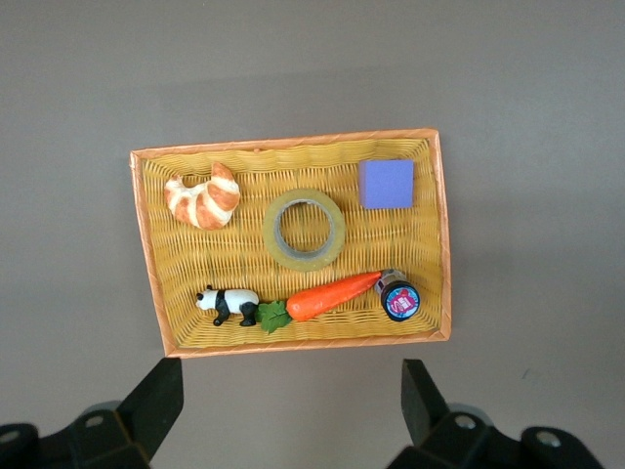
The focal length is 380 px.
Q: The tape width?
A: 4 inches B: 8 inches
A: A
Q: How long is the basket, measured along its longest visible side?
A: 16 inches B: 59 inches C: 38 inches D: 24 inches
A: A
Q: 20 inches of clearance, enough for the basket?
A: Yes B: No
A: A
